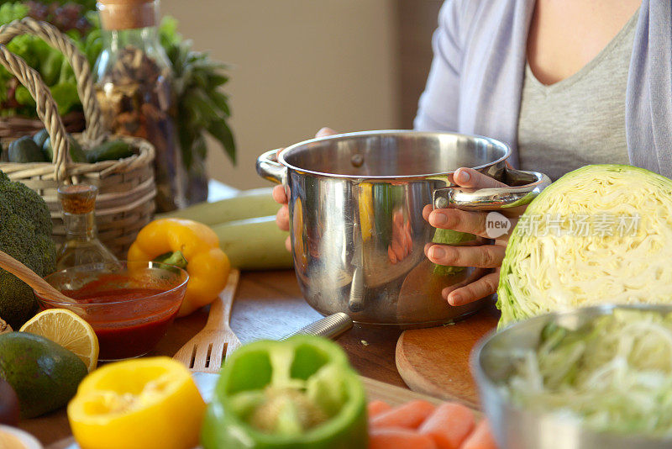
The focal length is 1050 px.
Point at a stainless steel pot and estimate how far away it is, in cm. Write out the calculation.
Location: (385, 219)
Endpoints: (292, 241), (549, 181)
Size in the image = sqrt((549 - 292)^2 + (241 - 181)^2) = 264 px
True size ≈ 22.6 cm
Depth = focal length * true size / size in the image = 1050 * 22.6 / 264 = 89.9 cm
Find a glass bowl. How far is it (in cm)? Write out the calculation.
Location: (121, 302)
Endpoints: (35, 292), (178, 309)
Size in the image = sqrt((178 - 35)^2 + (309 - 292)^2) = 144 px
True size ≈ 12.7 cm
Depth = focal length * true size / size in the image = 1050 * 12.7 / 144 = 92.6 cm
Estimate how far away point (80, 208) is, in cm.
99.1
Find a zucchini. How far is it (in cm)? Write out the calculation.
Location: (229, 208)
Endpoints: (157, 218), (279, 204)
Size in the image = sqrt((279 - 157)^2 + (218 - 204)^2) = 123 px
True size ≈ 14.9 cm
Depth = focal length * true size / size in the image = 1050 * 14.9 / 123 = 127.2 cm
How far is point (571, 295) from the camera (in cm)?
80.5
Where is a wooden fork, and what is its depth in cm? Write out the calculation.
Location: (212, 334)
Endpoints: (197, 370), (239, 272)
Size in the image = sqrt((239 - 197)^2 + (370 - 272)^2) = 107 px
True size ≈ 9.6 cm
Depth = focal length * true size / size in the image = 1050 * 9.6 / 107 = 94.2 cm
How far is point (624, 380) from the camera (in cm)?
66.2
